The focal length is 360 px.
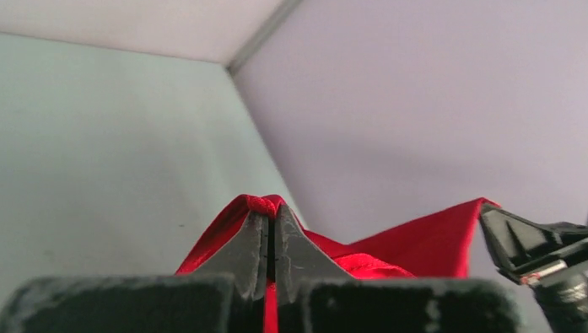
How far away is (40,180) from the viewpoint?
0.57 meters

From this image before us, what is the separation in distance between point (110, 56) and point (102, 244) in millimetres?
462

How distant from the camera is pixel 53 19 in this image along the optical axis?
699 millimetres

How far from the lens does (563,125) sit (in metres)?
0.69

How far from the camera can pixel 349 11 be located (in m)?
0.88

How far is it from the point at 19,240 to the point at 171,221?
25.4cm

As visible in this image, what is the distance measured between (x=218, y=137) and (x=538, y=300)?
732 mm

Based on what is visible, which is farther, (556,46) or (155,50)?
(155,50)

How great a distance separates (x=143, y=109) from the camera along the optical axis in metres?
0.81

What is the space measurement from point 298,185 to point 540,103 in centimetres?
58.8

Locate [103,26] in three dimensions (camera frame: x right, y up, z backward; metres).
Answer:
(-0.420, 0.308, -0.776)

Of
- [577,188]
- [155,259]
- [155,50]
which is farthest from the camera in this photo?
[155,50]

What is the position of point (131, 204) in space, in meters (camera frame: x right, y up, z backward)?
(-0.306, -0.071, -0.665)

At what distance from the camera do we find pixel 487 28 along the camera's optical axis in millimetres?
731

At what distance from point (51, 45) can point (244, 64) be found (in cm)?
50.7

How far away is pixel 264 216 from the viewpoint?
12.5 cm

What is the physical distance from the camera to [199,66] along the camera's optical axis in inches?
40.75

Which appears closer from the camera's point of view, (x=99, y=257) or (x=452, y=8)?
(x=99, y=257)

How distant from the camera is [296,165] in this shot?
102.7 centimetres

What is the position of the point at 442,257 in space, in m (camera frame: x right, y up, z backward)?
(0.137, -0.085, -0.341)

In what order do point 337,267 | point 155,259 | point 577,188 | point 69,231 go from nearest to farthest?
point 337,267 < point 69,231 < point 155,259 < point 577,188

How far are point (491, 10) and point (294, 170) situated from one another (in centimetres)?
58.6

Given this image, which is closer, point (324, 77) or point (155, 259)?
point (155, 259)
